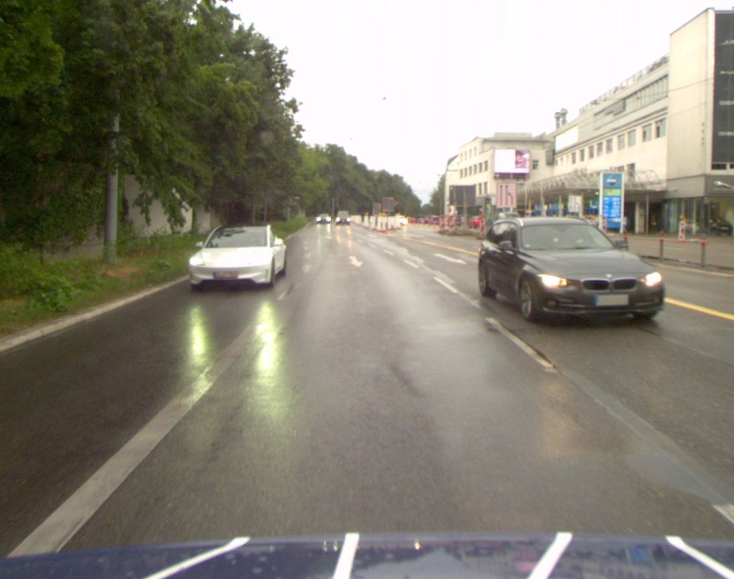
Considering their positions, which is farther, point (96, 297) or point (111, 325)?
point (96, 297)

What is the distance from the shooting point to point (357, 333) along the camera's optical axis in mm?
8980

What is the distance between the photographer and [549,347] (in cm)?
793

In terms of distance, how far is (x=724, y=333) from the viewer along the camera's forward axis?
8.53 m

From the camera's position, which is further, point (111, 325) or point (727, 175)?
point (727, 175)

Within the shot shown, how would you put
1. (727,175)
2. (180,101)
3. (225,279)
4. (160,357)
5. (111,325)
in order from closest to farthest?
1. (160,357)
2. (111,325)
3. (225,279)
4. (180,101)
5. (727,175)

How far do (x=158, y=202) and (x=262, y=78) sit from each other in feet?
37.4

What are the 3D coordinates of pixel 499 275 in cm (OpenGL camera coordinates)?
(214, 26, -1035)

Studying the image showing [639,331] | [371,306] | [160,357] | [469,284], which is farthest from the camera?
[469,284]

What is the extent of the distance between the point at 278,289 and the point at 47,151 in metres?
6.55

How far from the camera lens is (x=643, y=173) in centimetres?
6768

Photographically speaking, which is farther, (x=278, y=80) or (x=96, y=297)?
(x=278, y=80)

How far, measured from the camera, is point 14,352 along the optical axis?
8189 mm

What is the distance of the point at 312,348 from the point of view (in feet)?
26.8

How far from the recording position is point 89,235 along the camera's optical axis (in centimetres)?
1774

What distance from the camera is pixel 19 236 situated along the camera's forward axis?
16211mm

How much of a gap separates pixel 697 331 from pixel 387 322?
4.32 m

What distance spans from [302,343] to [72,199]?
38.1 feet

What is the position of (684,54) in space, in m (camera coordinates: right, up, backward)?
(28.86, 21.56, -55.94)

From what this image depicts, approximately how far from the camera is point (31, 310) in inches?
408

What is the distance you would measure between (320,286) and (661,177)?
2277 inches

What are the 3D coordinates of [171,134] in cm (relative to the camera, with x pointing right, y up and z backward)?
(-725, 574, -2243)

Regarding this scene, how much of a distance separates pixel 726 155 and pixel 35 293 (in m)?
55.4
